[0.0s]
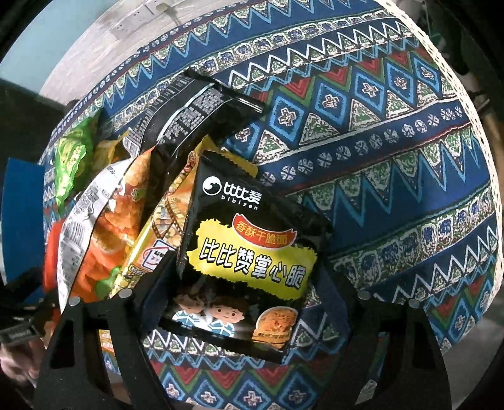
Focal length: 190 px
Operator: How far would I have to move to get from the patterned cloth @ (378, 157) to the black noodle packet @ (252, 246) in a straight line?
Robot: 102mm
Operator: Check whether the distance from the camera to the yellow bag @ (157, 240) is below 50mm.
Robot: no
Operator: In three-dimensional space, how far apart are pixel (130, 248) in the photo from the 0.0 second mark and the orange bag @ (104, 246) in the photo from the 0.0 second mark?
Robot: 20mm
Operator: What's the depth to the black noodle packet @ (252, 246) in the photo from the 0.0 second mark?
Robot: 91mm
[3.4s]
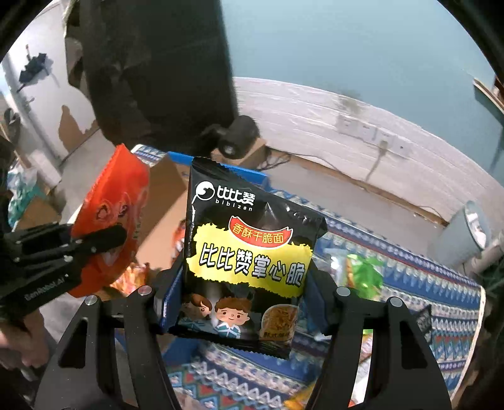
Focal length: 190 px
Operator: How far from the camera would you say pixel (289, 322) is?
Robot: 88mm
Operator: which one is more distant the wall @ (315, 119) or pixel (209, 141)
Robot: pixel (209, 141)
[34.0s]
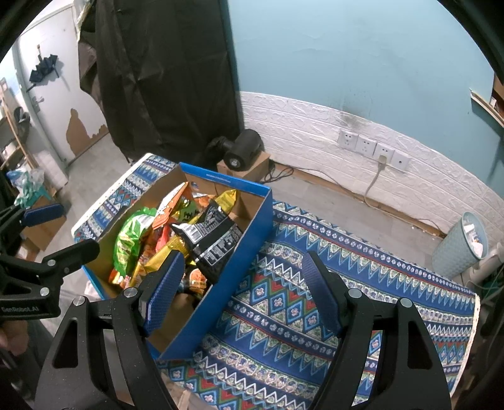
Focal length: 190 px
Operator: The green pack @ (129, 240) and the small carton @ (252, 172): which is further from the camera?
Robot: the small carton
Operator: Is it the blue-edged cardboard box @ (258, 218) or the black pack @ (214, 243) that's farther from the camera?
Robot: the blue-edged cardboard box
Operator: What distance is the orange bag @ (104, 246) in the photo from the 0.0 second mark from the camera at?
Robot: 102mm
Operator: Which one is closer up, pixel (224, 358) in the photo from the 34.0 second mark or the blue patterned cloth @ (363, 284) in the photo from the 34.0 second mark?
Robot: pixel (224, 358) in the photo from the 34.0 second mark
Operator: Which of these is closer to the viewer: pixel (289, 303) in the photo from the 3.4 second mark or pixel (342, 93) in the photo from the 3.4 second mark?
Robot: pixel (289, 303) in the photo from the 3.4 second mark
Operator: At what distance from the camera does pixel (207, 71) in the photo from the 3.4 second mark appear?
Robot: 637mm
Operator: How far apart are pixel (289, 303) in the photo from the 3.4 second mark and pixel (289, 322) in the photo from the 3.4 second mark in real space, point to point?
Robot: 12mm
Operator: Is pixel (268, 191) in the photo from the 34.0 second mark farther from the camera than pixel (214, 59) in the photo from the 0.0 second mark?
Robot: yes
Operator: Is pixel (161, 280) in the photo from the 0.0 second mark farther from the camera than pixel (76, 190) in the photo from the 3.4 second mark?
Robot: no
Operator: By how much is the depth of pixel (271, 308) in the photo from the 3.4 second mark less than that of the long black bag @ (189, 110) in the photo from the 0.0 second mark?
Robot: 28mm
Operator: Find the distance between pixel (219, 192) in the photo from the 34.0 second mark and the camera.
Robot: 398mm
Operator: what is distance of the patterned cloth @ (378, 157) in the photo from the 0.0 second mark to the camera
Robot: 106mm
